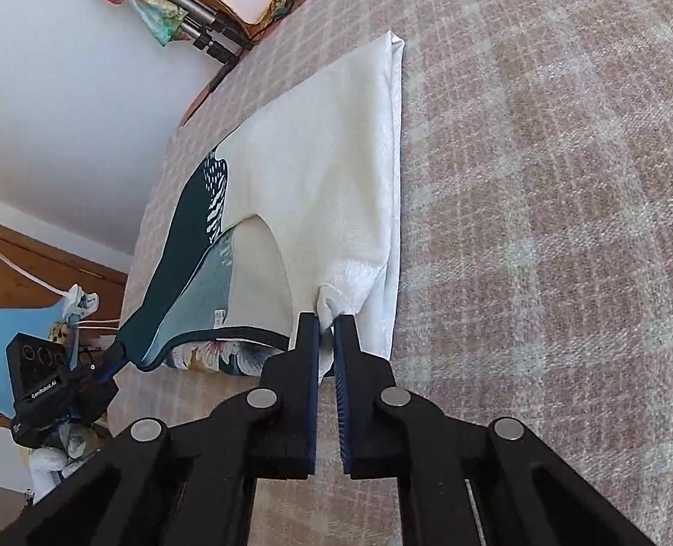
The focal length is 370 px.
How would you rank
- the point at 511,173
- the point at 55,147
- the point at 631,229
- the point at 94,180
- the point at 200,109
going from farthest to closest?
the point at 94,180 > the point at 55,147 > the point at 200,109 > the point at 511,173 > the point at 631,229

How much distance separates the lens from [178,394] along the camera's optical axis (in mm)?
286

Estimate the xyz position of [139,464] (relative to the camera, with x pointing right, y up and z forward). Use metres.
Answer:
(-0.036, -0.038, 0.056)

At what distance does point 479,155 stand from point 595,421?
0.120 metres

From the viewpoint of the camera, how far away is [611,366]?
0.306 feet

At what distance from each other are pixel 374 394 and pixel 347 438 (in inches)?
0.57

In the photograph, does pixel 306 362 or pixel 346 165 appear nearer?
pixel 306 362

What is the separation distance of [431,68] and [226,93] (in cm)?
37.1

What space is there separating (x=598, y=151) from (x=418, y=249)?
9.1 centimetres

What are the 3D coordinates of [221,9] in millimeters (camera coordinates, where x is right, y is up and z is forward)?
(-165, 378, 416)

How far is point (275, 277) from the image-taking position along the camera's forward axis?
0.198 meters

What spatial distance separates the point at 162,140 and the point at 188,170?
0.441 metres

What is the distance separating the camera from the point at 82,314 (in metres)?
0.719

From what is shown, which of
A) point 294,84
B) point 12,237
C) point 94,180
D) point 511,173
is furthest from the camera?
point 12,237

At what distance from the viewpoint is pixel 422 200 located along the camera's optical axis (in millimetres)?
171

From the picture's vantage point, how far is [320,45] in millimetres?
291

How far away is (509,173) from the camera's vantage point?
5.48 inches

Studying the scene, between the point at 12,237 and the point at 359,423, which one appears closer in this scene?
the point at 359,423

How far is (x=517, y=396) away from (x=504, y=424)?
0.054 metres

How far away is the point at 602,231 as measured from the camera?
105 mm

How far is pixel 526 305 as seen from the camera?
0.122 m

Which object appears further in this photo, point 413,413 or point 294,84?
point 294,84

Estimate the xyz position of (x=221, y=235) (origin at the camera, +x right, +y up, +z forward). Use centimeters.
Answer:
(-8.4, 2.6, 26.2)
